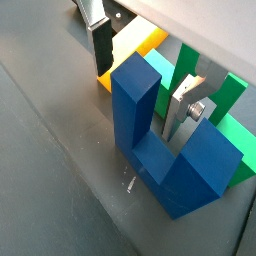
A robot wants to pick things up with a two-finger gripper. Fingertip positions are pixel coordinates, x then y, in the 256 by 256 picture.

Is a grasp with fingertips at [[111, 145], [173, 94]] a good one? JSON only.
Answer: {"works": true}

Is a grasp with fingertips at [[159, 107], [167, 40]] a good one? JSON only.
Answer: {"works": false, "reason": "finger_hits_object"}

